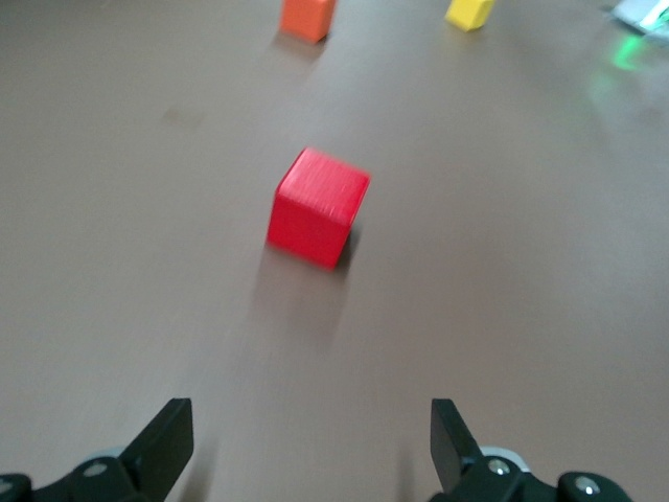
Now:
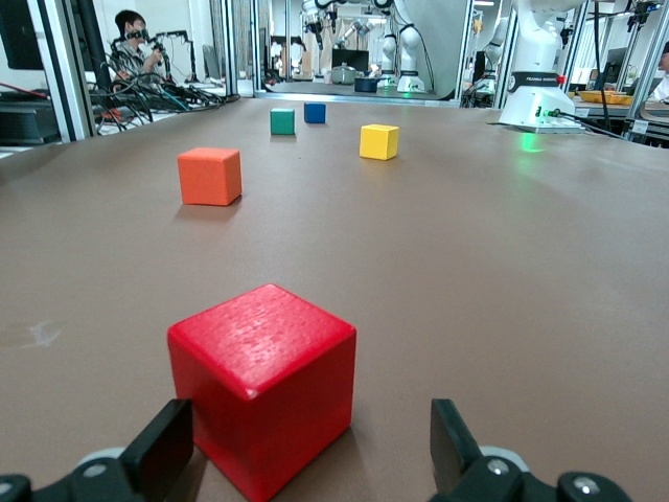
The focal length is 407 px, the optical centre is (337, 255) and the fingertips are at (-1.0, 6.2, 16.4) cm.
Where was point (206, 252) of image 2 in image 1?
[295, 87]
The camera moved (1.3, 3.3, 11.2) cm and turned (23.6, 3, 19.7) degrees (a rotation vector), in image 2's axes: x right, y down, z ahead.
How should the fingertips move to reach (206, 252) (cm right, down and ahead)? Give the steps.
In image 1: (295, 87)
Lens distortion: small
Without the rotation = (295, 87) rotated by (-23.6, -3, -19.7) degrees = (254, 285)
Shift in x = 254 - 206 = 48 px
Pixels from centre = 254 - 337 = -83 px
Depth = (focal length * move right - pixels from centre * move ahead) / shift = (407 * 1.3 - (-83) * 11.2) / 48 = (529.1 - (-929.6)) / 48 = 1458.7 / 48 = 30.4 cm
Right of the camera = (x - centre x) * depth / focal length = (206 - 337) * 30.4 / 407 = -9.8 cm
Down from the camera = (y - centre y) * depth / focal length = (252 - 255) * 30.4 / 407 = -0.2 cm
From the fingertips = (right, down, depth) - fingertips = (-9.8, -0.2, 30.4) - (-1.0, 6.2, 16.4) = (-8.8, -6.4, 14.0) cm
Would closing now pinch that exact spot? no
